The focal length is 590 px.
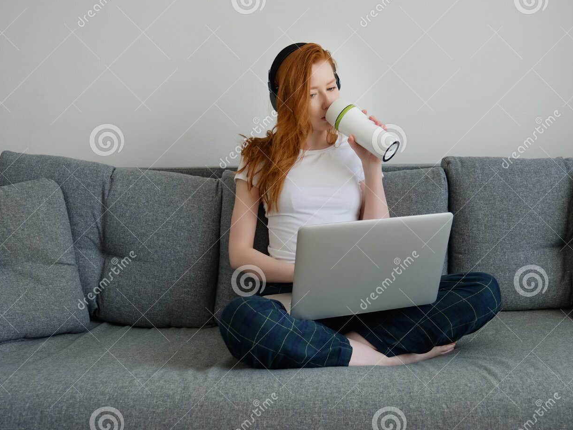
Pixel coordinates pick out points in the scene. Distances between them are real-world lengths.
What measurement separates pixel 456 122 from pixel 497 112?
6.3 inches

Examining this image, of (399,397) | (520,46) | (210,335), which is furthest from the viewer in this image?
(520,46)

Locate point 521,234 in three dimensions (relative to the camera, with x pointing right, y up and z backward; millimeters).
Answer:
(734, -60, -1806)

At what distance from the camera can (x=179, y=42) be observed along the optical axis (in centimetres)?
226

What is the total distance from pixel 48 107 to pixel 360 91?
3.90 ft

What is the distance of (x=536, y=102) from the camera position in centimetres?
222

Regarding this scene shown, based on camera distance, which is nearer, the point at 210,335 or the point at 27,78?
the point at 210,335

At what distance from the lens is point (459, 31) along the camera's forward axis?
7.29 ft

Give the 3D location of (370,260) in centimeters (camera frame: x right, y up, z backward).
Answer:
(18, -10, -124)

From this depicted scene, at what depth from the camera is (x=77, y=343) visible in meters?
1.66

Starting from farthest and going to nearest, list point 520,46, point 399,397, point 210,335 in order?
point 520,46
point 210,335
point 399,397

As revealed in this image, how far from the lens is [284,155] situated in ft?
5.67

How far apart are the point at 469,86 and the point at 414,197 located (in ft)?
2.16

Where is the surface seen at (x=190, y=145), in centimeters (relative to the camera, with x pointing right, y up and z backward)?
(-36, 26, -229)

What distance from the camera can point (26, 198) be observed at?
179 centimetres

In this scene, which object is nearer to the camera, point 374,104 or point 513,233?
point 513,233

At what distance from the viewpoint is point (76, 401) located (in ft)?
4.13

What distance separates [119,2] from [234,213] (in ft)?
3.47

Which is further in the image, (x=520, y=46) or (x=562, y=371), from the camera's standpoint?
(x=520, y=46)

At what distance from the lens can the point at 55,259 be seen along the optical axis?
5.81 feet

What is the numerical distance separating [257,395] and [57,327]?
2.55 feet

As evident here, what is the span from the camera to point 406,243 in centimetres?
124

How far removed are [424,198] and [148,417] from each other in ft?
3.47
